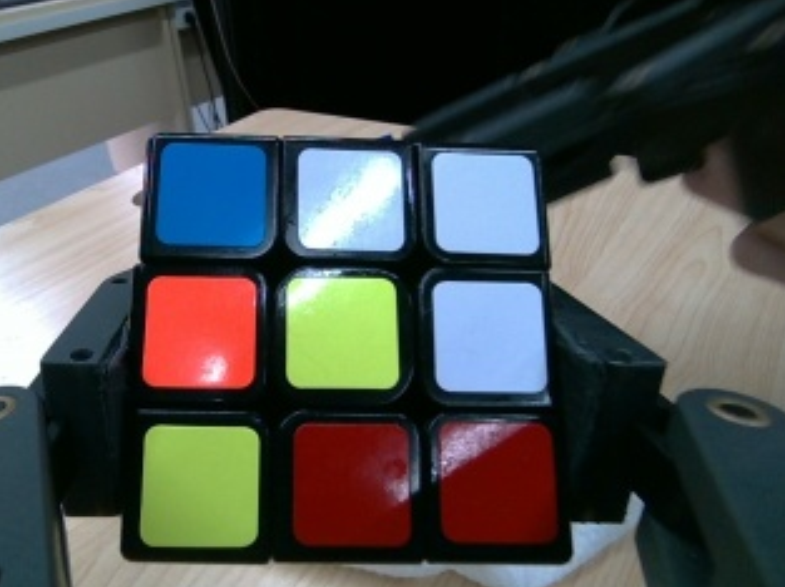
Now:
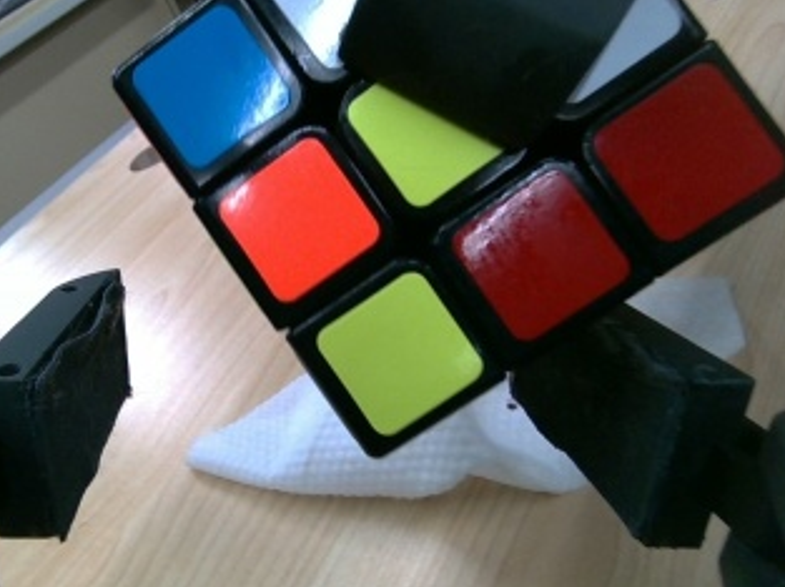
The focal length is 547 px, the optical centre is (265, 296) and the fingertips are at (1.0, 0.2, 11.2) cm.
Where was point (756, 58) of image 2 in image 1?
[683, 282]
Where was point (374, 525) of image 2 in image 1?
[331, 586]
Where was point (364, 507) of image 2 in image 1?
[344, 576]
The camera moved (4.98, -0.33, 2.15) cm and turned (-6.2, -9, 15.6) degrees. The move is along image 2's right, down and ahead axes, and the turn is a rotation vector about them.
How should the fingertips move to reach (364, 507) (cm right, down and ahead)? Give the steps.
Same point in image 1: (344, 576)
Lens distortion: small
Without the rotation = (344, 576) rotated by (6.2, 9, -15.6) degrees = (493, 474)
Shift in x = 493 - 364 = 129 px
Pixels from centre = 493 - 265 = 228 px
Depth = (focal length * move right - pixels from centre * move ahead) / shift = (547 * 4.98 - 228 * 2.15) / 129 = (2724.06 - 490.2) / 129 = 2233.86 / 129 = 17.3 cm
Right of the camera = (x - centre x) * depth / focal length = (364 - 265) * 17.3 / 547 = 3.1 cm
Down from the camera = (y - centre y) * depth / focal length = (507 - 296) * 17.3 / 547 = 6.7 cm
From the fingertips = (right, down, depth) - fingertips = (3.1, 6.7, 17.3) - (1.0, 0.2, 11.2) = (2.1, 6.5, 6.1) cm
Is that point where the fingertips would close? no
